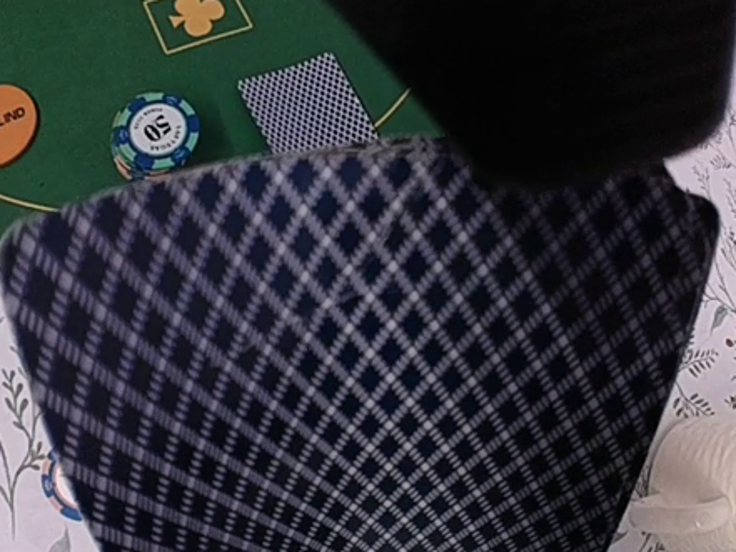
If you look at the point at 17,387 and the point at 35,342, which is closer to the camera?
the point at 35,342

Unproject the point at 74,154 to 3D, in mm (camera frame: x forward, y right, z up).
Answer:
(265, -153, 62)

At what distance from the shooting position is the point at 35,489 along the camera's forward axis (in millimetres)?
225

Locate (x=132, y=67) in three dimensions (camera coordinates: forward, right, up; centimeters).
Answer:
(28.4, -13.2, 11.5)

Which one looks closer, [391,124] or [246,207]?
[246,207]

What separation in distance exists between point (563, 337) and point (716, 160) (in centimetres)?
49.4

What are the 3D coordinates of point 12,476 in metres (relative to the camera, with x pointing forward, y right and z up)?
(0.223, -0.169, -0.094)

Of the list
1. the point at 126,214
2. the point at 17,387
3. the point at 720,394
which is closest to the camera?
the point at 126,214

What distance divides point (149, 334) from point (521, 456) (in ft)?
0.116

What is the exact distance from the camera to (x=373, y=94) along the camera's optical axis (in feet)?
1.075

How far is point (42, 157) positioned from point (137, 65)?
7.4 cm

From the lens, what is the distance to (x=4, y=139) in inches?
9.85

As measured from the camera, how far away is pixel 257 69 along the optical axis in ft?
1.010

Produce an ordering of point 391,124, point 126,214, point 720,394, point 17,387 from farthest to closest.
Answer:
point 720,394
point 391,124
point 17,387
point 126,214

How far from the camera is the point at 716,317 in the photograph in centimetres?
38.4

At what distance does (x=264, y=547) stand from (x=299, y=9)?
0.336 metres

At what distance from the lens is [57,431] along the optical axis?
41 millimetres

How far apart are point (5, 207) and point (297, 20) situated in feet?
0.658

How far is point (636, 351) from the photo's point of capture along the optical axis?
4.6 cm

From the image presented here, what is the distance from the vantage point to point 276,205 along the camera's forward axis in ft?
0.140

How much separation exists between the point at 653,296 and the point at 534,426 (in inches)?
0.64

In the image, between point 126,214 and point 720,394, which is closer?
point 126,214

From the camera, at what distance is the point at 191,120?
0.842 feet
